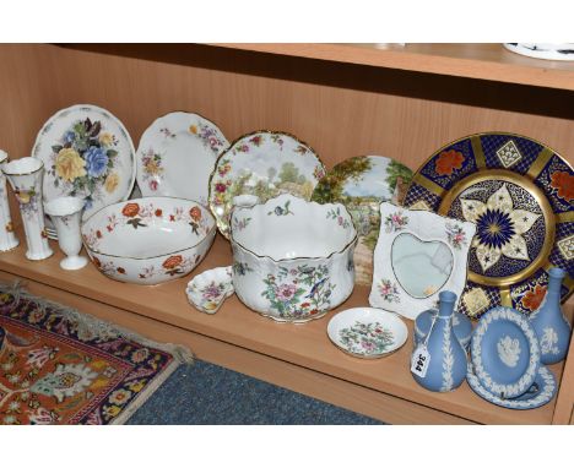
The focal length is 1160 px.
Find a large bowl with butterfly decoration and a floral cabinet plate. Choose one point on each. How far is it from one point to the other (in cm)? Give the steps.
Large bowl with butterfly decoration: pixel (149, 239), depth: about 200.7 cm
Floral cabinet plate: pixel (364, 200), depth: about 191.6 cm
Offset in the image plane: about 37.3 cm
Depth offset = 200.7 - 191.6 = 9.1 cm
Distance = sqrt(offset in the image plane^2 + depth offset^2) = sqrt(37.3^2 + 9.1^2) = 38.4 cm
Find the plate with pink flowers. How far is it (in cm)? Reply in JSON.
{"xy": [86, 157], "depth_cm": 208.5}
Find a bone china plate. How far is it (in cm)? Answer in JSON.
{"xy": [263, 172], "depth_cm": 199.0}
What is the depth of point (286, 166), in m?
1.979
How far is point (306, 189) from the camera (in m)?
1.972
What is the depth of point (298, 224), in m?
1.918
